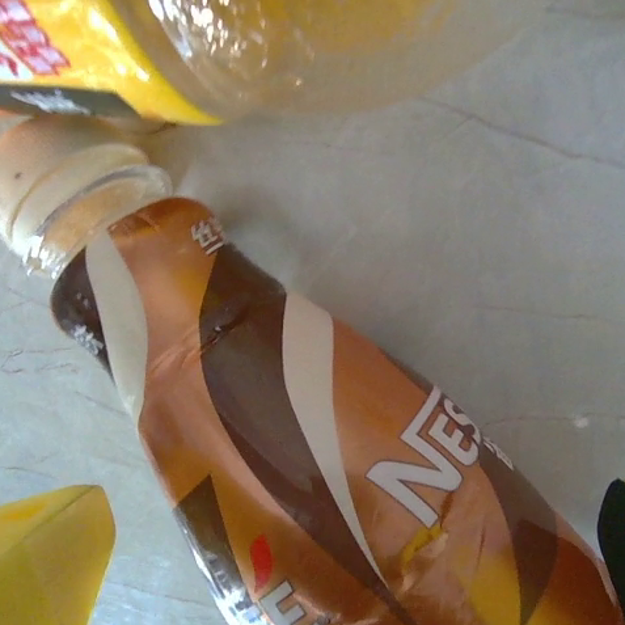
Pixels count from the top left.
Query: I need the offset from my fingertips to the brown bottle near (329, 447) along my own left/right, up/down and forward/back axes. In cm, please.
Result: Left by 0.4 cm / up by 2.2 cm / back by 0.9 cm.
